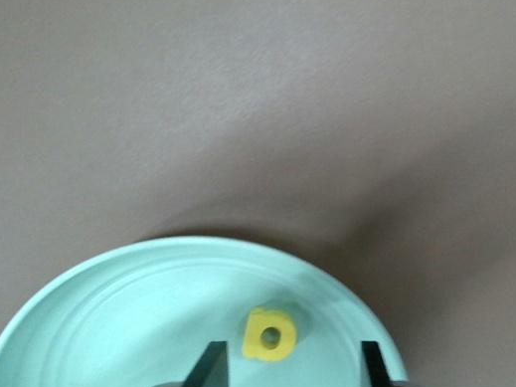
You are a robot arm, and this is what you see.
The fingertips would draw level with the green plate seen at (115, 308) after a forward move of 1.7 centimetres.
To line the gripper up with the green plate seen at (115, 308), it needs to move 8.5 centimetres left.
